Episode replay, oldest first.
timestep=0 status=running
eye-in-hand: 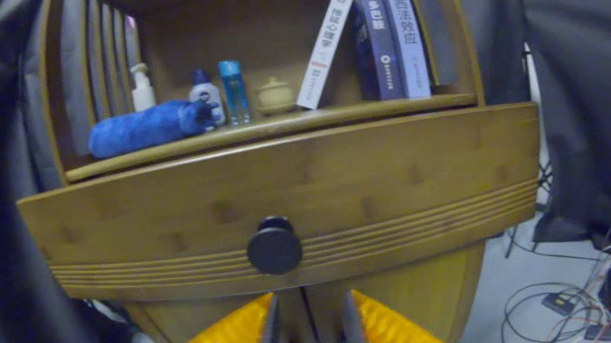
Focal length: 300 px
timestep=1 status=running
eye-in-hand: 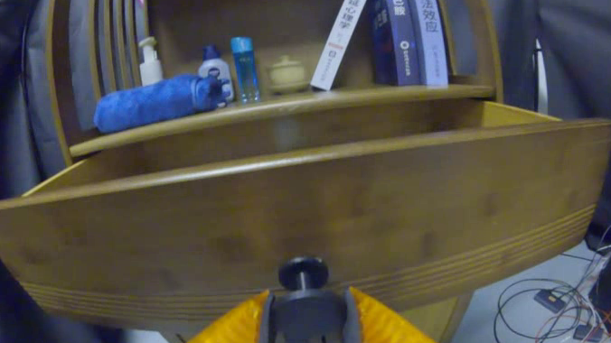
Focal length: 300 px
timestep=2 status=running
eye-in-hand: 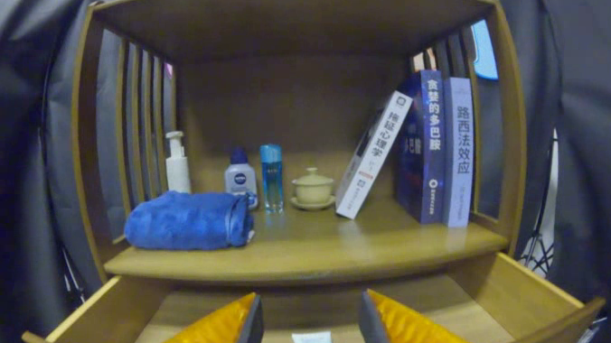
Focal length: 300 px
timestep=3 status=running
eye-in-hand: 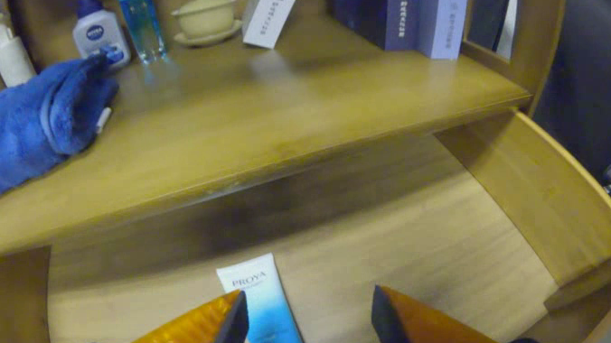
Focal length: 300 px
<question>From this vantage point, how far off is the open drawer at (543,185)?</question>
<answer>approximately 194 millimeters</answer>
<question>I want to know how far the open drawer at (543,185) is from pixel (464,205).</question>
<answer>approximately 86 millimeters</answer>
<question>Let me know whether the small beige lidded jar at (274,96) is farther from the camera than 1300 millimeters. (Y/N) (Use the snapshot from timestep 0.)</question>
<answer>N</answer>
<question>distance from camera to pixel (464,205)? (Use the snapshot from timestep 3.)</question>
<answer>approximately 261 millimeters</answer>
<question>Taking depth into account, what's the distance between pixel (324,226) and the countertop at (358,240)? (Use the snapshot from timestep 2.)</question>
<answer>approximately 80 millimeters</answer>
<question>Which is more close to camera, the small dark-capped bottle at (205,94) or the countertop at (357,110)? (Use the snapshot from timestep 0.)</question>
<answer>the countertop</answer>
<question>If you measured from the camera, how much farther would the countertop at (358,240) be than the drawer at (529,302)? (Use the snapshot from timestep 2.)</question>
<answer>approximately 151 millimeters</answer>
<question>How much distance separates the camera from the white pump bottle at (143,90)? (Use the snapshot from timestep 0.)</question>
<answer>approximately 505 millimeters</answer>
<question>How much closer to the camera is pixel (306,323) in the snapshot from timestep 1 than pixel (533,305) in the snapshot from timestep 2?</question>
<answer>105 millimeters</answer>
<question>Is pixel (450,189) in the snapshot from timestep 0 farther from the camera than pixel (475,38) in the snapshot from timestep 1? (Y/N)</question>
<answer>N</answer>
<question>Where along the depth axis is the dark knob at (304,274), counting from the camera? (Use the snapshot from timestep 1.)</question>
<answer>approximately 147 millimeters</answer>
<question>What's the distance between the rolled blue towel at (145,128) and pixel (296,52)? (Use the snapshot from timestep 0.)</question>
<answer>approximately 415 millimeters</answer>
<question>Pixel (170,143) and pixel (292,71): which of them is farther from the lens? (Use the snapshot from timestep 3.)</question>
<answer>pixel (292,71)</answer>
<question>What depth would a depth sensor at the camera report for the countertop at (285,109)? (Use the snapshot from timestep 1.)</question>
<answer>approximately 290 millimeters</answer>
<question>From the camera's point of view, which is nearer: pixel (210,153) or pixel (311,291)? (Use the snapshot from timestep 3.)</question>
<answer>pixel (210,153)</answer>
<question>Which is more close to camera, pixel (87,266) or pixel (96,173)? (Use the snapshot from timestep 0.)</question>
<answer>pixel (87,266)</answer>
